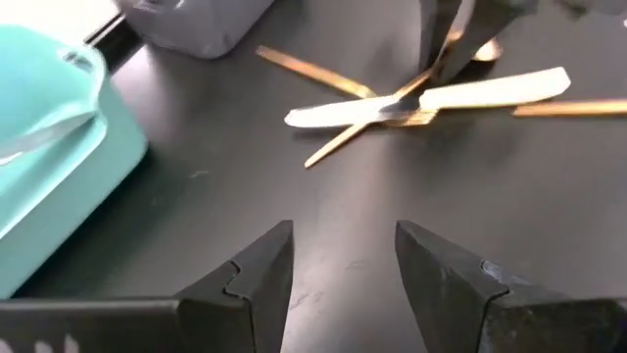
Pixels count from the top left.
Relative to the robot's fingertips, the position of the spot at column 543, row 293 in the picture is lower.
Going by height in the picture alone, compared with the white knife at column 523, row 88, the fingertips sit lower.
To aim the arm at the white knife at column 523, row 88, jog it 0.148 meters right and 0.038 meters up.
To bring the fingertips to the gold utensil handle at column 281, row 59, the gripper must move 0.045 meters left, 0.060 meters up and 0.229 meters forward.
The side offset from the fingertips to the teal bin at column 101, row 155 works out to 0.154 meters left.
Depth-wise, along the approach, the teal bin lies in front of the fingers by 0.105 meters.
